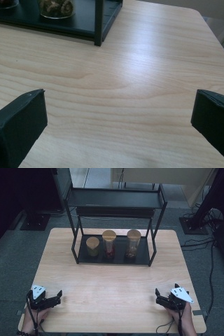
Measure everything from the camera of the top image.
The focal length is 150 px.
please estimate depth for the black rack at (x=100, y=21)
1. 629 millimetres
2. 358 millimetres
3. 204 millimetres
3
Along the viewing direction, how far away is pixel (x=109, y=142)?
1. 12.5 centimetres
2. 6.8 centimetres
1
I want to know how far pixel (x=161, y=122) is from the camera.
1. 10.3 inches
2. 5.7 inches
2
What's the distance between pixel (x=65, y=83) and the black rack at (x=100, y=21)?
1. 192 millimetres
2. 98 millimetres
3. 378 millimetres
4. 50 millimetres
2
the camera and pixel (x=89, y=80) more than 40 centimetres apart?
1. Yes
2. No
2
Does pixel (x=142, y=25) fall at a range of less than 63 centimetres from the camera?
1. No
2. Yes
2
